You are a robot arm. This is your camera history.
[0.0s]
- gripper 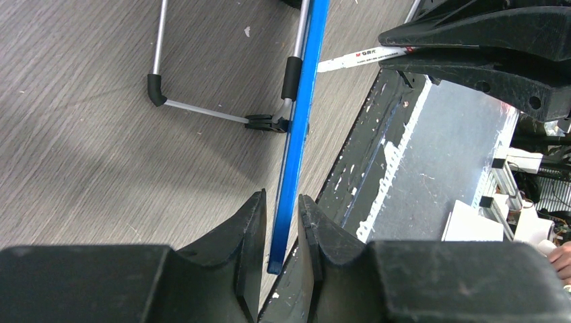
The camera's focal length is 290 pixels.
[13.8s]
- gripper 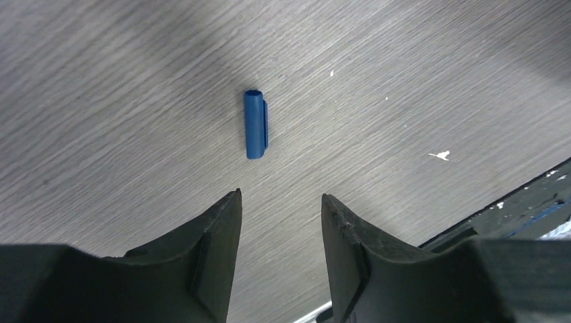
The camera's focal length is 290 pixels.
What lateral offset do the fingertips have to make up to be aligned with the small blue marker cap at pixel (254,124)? Left: 1.6 centimetres
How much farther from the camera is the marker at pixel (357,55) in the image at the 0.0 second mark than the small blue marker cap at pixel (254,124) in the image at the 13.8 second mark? 5.0 centimetres
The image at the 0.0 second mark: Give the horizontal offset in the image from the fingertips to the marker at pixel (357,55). Right: 5.9 centimetres
